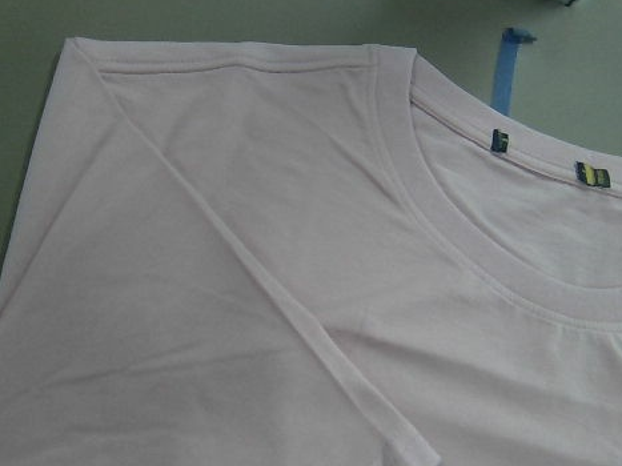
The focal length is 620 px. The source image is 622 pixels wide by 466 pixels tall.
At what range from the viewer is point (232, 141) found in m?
0.257

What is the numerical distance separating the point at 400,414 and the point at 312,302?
5.4cm

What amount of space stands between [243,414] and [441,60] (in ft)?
0.641

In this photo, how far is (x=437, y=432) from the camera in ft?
0.773

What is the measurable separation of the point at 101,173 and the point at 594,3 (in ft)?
0.944

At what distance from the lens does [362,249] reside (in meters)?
0.256

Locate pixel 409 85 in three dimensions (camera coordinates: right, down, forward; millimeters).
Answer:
(46, -69, 296)

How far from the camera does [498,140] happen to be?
299 mm

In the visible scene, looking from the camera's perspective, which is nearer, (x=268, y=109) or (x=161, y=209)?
(x=161, y=209)

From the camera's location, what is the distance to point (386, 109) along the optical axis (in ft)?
0.942

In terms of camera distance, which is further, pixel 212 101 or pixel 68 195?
pixel 212 101

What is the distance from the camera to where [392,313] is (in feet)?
0.816

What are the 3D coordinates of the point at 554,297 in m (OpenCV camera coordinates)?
(0.107, 0.029, 0.276)

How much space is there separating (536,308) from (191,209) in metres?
0.153

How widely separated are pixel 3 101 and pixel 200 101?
0.076 m

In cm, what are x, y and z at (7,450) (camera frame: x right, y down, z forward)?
(-9.6, 6.9, 19.0)

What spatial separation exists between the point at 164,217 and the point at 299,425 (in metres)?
0.093

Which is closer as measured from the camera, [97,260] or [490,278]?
[97,260]

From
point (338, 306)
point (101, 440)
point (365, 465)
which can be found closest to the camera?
point (101, 440)

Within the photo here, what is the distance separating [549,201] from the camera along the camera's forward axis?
29.5 centimetres

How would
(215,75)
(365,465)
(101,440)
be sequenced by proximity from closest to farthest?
1. (101,440)
2. (365,465)
3. (215,75)

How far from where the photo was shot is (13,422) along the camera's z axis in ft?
0.636

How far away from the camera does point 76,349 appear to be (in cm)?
20.8
